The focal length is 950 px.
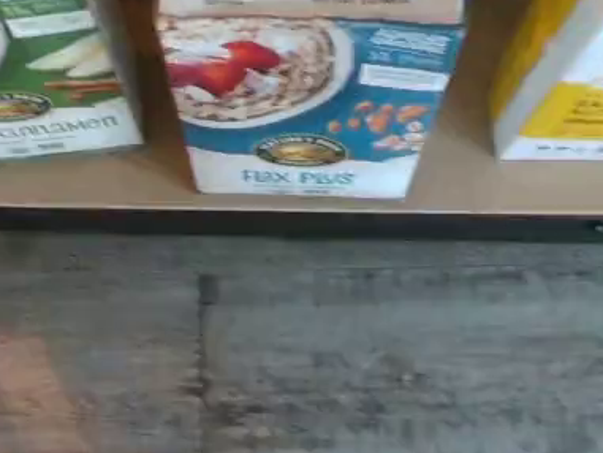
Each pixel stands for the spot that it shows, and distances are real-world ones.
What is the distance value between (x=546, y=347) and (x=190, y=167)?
0.869 ft

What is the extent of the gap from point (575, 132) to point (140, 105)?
25.0 cm

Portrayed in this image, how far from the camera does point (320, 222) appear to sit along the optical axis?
0.613m

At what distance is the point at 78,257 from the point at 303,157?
22.0 centimetres

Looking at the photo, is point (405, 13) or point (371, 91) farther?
point (371, 91)

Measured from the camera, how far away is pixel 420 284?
0.653 metres

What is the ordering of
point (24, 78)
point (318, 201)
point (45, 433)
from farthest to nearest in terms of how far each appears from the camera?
point (45, 433) > point (318, 201) > point (24, 78)

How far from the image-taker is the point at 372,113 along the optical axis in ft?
1.516

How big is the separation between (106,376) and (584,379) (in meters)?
0.318

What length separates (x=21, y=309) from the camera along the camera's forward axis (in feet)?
2.118

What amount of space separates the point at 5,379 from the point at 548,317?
0.369 metres

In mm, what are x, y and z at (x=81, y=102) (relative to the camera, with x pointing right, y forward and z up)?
(-118, 513, 67)

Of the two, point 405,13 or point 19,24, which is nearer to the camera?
point 405,13

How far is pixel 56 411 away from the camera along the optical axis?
0.629m

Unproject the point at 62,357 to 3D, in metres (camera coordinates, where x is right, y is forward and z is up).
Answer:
(-0.163, 0.638, -0.089)

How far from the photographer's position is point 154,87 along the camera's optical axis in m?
0.597

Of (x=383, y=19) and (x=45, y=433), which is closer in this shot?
(x=383, y=19)

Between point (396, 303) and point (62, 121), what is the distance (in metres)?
0.255

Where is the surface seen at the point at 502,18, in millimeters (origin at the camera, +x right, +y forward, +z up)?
(125, 620, 129)

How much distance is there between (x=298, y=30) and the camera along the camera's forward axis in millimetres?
403

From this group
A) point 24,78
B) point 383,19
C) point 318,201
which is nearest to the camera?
point 383,19

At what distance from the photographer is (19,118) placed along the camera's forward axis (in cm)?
51.9

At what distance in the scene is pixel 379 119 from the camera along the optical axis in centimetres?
46.7
